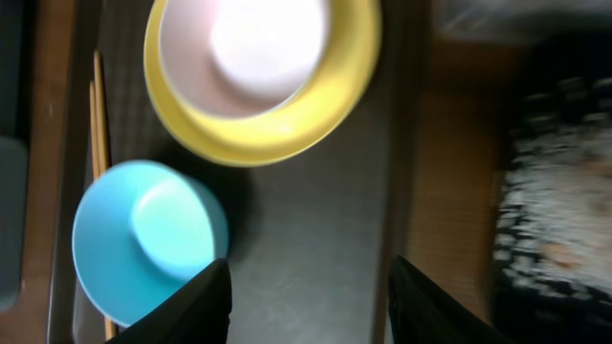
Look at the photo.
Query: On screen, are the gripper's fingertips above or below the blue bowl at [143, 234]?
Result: Below
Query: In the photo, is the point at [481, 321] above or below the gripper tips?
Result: Below
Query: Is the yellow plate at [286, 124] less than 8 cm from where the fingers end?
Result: No
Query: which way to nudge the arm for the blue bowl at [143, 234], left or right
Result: Left
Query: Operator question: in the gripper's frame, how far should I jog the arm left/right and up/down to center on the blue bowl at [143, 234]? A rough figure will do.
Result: 14 cm to the left and 9 cm down
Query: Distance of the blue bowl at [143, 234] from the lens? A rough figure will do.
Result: Around 27 cm
